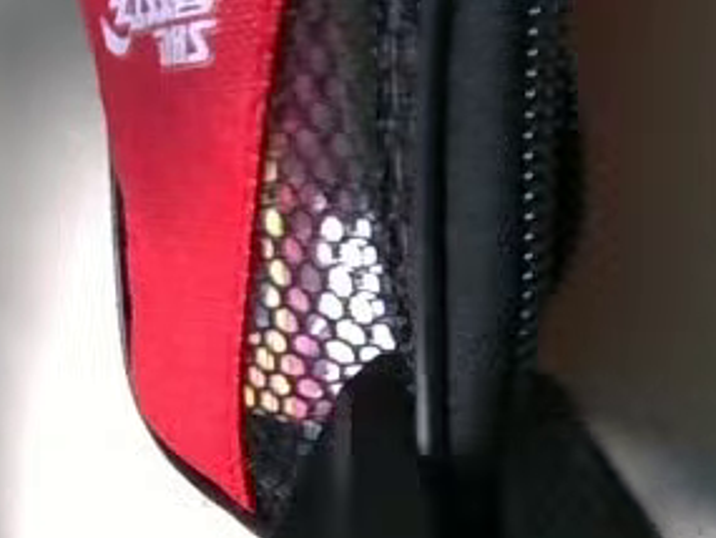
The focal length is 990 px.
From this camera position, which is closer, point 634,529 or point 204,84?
point 634,529

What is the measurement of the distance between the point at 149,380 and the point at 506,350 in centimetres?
8.3

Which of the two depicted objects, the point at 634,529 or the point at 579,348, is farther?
the point at 579,348

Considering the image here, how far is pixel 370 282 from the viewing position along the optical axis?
12.5 cm

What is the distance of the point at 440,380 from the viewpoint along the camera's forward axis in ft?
0.347

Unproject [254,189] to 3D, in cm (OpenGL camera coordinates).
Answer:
(-1.4, 1.0, -13.3)

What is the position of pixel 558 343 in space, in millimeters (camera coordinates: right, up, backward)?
(27, -10, -133)

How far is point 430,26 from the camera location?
10.2 centimetres

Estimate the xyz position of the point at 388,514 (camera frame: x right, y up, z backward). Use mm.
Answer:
(3, -24, -94)

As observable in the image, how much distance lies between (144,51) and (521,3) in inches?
2.75

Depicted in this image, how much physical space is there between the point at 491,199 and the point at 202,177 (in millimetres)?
54

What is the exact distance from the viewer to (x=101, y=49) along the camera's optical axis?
0.164 meters

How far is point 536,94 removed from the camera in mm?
102

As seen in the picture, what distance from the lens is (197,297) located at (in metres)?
0.149

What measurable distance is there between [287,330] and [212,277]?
0.017 m

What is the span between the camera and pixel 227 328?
14.3cm

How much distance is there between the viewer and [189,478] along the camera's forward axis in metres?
0.165

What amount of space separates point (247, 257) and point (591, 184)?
47 millimetres

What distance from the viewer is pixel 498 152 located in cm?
10.1
